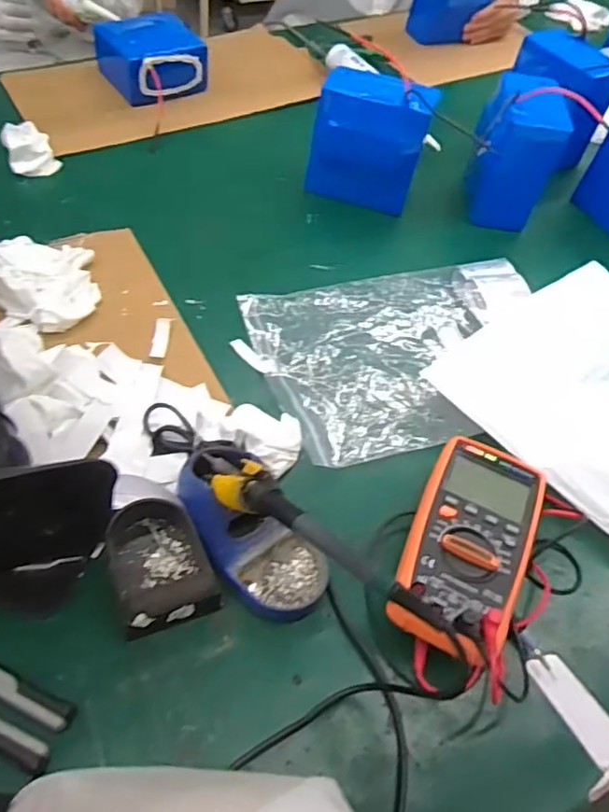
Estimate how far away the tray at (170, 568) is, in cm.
49.3
